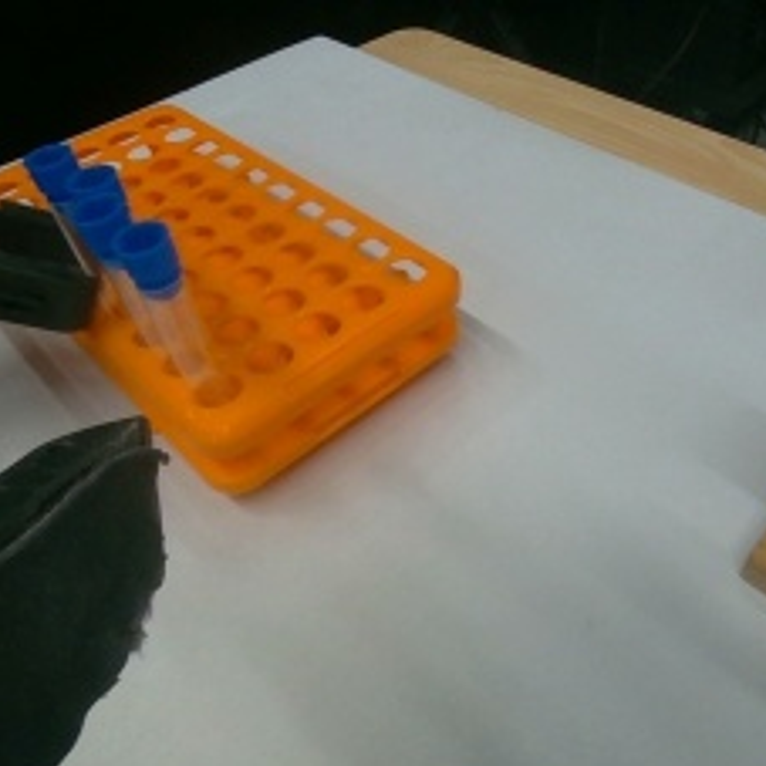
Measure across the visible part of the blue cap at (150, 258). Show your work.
True size ≈ 2.3 cm
Edge pixels: (133, 224), (169, 296)
Apparent size = sqrt((169 - 133)^2 + (296 - 224)^2) = 80 px
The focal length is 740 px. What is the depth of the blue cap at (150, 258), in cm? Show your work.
Depth = focal length * true size / apparent size = 740 * 2.3 / 80 = 21.3 cm
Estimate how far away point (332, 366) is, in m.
0.267
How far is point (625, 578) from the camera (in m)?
0.252
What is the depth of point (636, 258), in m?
0.370
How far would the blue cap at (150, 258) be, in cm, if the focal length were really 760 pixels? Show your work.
Depth = focal length * true size / apparent size = 760 * 2.3 / 80 = 21.8 cm
